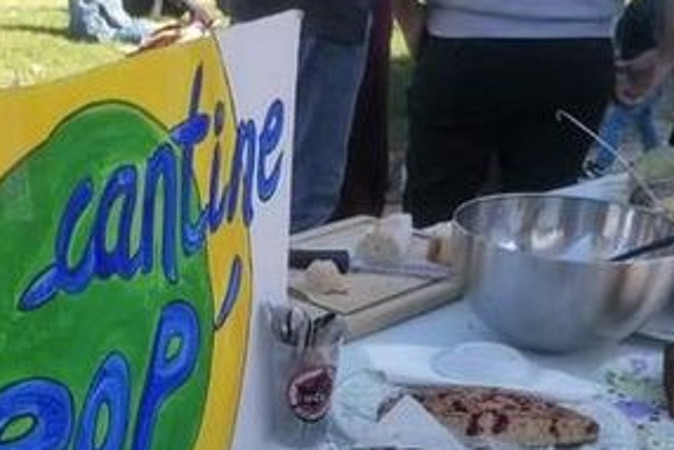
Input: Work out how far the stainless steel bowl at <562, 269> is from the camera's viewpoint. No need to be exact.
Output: Looks like 221cm.
